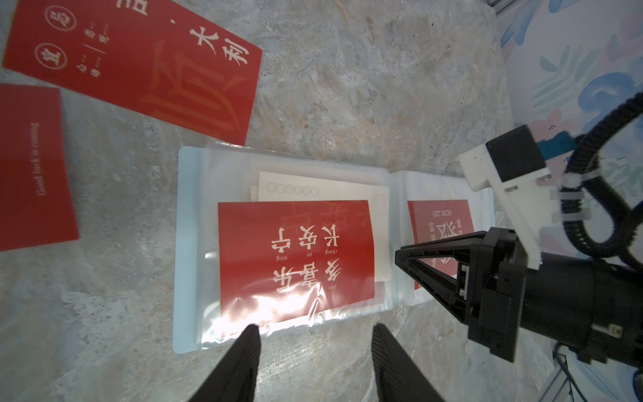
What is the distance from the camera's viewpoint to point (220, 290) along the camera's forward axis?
0.162 metres

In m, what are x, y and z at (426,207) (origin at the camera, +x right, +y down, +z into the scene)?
(0.134, 0.003, 0.273)

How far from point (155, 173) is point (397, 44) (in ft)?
1.072

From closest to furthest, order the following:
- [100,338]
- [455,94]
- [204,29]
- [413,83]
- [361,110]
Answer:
[100,338] → [204,29] → [361,110] → [413,83] → [455,94]

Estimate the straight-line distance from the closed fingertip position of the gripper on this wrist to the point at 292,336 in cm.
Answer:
12.9

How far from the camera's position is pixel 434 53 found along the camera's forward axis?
1.140 ft

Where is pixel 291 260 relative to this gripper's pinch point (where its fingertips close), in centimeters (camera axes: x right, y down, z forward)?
(-2.1, -0.7, 9.1)

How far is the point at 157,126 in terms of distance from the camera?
168 millimetres

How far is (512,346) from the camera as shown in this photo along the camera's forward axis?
0.149m

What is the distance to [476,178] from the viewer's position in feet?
0.566

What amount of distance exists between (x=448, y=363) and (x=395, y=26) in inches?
17.26

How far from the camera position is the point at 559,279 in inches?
5.89

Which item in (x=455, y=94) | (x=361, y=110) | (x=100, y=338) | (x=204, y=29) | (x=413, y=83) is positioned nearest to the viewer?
(x=100, y=338)

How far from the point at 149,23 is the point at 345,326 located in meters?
0.297

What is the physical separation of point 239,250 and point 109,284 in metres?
0.084

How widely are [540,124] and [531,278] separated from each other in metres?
0.485

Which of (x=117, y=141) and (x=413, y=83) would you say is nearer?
(x=117, y=141)

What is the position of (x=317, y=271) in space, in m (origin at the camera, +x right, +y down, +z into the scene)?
(0.000, 0.054, 0.196)

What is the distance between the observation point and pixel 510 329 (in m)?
0.150

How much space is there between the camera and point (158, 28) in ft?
0.559

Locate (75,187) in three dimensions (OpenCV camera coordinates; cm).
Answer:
(-15.5, -1.1, 14.4)

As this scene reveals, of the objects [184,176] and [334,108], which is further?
[334,108]

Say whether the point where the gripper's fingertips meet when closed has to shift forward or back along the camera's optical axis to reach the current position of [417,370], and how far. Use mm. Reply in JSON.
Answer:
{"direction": "back", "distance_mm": 27}

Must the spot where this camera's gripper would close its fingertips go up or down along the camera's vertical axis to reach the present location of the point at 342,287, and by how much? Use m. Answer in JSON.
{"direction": "down", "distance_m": 0.021}

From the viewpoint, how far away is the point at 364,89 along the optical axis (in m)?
0.271

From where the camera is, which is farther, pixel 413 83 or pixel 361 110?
pixel 413 83

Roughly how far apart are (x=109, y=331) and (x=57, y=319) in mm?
28
